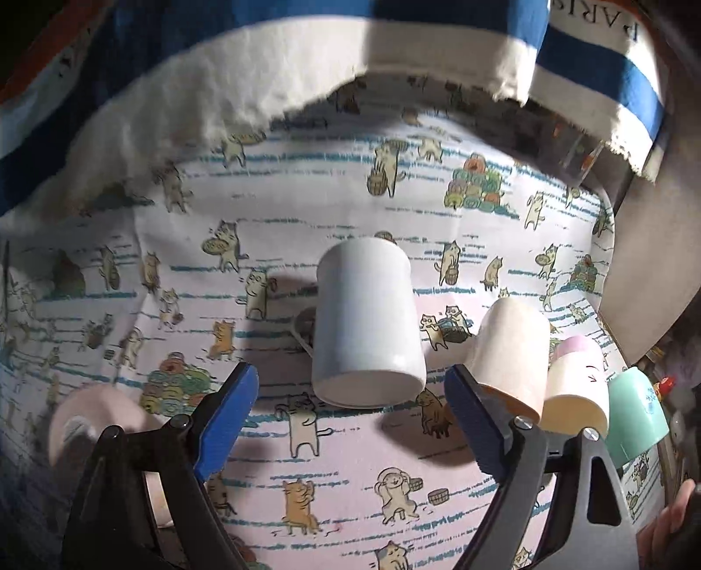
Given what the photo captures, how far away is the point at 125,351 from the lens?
0.19 metres

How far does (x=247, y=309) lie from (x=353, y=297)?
0.13 m

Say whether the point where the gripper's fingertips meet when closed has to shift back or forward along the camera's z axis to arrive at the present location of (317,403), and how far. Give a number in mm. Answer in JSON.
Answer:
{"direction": "forward", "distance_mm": 65}

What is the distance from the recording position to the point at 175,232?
21.9 cm

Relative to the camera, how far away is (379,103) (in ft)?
0.85

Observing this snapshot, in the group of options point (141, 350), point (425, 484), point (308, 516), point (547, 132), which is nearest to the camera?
point (308, 516)

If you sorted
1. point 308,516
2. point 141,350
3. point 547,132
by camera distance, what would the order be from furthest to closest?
point 547,132 → point 141,350 → point 308,516

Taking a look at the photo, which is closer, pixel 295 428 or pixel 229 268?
pixel 295 428

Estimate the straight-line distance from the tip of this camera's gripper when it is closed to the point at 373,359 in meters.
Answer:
0.02

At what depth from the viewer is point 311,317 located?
0.25m

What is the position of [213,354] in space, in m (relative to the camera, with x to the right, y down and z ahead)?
(-0.120, 0.054, 0.211)

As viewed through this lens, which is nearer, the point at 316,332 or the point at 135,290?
the point at 316,332

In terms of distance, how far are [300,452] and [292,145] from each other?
0.781ft

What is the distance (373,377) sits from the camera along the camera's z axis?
0.487 ft

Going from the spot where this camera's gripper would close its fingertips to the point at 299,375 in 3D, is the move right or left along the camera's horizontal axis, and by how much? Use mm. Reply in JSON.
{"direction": "left", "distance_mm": 41}

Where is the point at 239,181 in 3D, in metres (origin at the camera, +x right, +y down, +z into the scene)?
(-0.096, -0.097, 0.206)

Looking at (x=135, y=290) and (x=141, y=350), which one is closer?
(x=141, y=350)

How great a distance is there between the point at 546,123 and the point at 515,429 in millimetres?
364

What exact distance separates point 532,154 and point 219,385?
0.45 m

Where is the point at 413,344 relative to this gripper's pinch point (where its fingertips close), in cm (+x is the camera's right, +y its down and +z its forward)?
(4.0, -0.3, 3.3)

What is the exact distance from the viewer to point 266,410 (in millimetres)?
186

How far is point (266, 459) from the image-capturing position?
15.9 centimetres

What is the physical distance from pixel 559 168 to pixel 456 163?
167mm

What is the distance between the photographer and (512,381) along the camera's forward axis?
0.14 meters

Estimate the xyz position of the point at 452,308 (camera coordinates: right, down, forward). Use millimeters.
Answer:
(113, 17, 279)

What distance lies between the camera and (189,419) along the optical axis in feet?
0.23

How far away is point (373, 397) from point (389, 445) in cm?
4.6
